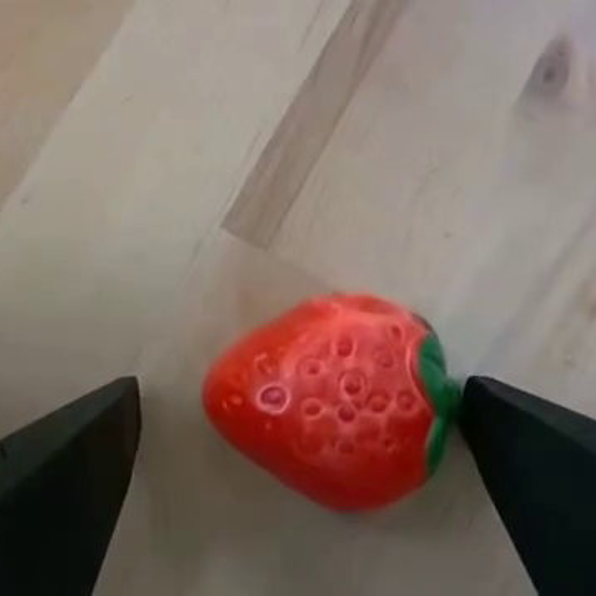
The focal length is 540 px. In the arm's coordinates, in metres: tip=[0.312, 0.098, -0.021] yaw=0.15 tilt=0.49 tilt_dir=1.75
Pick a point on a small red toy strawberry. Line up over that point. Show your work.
Small red toy strawberry: at (328, 398)
Spot straight below the gripper: (307, 396)
Error right in the image ~ 0.002 m
Error up in the image ~ 0.001 m
Image right, in the arm's axes = (cos(yaw), sin(yaw)) = (cos(0.15), sin(0.15)) = (0.989, 0.149)
Image up, in the arm's axes = (-sin(yaw), cos(yaw)) = (-0.149, 0.989)
Move = error right * image right + error up * image up = 0.002 * (0.989, 0.149) + 0.001 * (-0.149, 0.989) = (0.002, 0.001) m
New position = tip + move = (0.312, 0.098) + (0.002, 0.001) = (0.314, 0.099) m
Distance to move = sqrt(0.002**2 + 0.001**2) = 0.002 m
Lined up before the move (within 0.02 m)? 0.002 < 0.02, so yes
